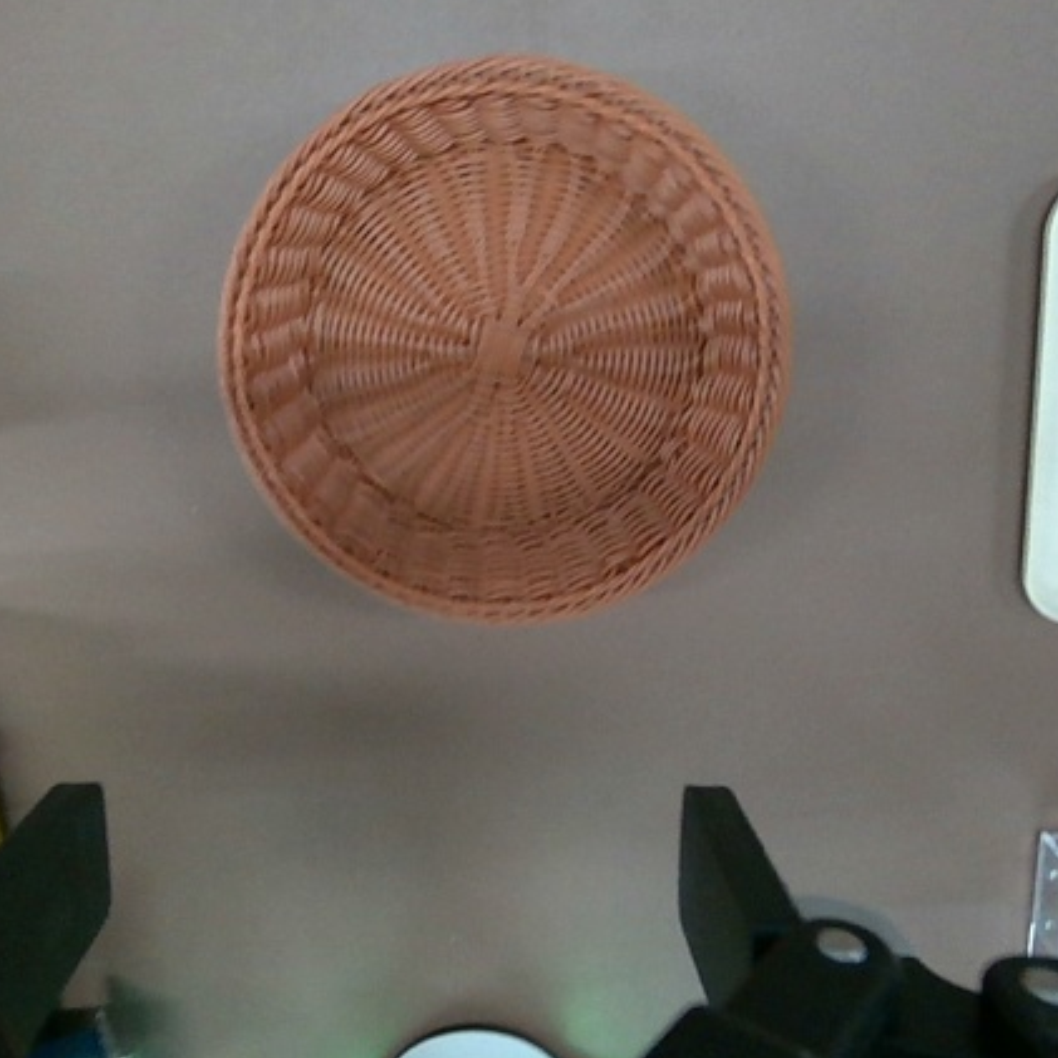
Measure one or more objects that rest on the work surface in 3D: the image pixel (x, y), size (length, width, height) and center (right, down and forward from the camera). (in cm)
- round wicker basket: [503, 338], [28.1, 27.8, 6.1], [-1.4, -9.4, 52.1] cm

